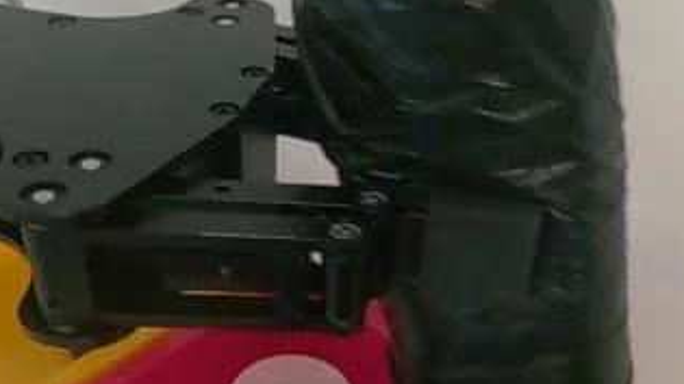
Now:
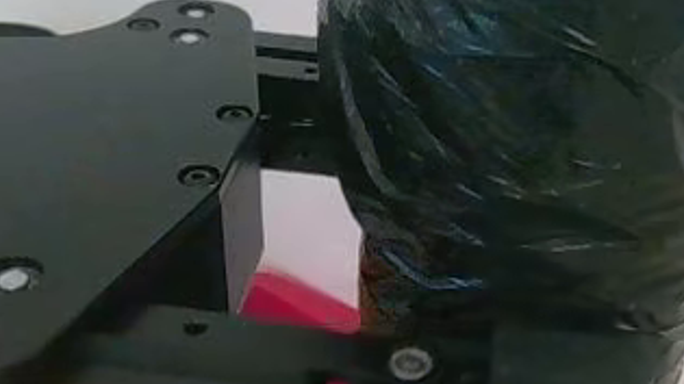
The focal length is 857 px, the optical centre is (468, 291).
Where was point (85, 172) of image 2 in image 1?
[143, 104]
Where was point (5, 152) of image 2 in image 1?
[86, 90]
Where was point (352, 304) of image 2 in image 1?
hidden
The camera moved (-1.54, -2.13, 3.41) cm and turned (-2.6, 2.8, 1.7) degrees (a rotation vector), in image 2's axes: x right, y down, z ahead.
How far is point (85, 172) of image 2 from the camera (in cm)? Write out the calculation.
Same point in image 1: (143, 104)
Lens distortion: small
Without the rotation = (143, 104) rotated by (2.6, -2.8, -1.7) degrees = (84, 69)
Shift in y = 69 - 172 = -103 px
Pixels from centre = 69 - 291 = -222 px
Depth = (focal length * move down - pixels from centre * move ahead) / shift = (857 * (-2.13) - (-222) * 3.41) / (-103) = (-1825.41 - (-757.02)) / (-103) = -1068.39 / (-103) = 10.4 cm
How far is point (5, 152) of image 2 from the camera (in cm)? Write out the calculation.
Same point in image 1: (86, 90)
Lens distortion: small
Without the rotation = (86, 90) rotated by (2.6, -2.8, -1.7) degrees = (23, 56)
Shift in y = 56 - 152 = -96 px
Pixels from centre = 56 - 291 = -235 px
Depth = (focal length * move down - pixels from centre * move ahead) / shift = (857 * (-2.13) - (-235) * 3.41) / (-96) = (-1825.41 - (-801.35)) / (-96) = -1024.06 / (-96) = 10.7 cm
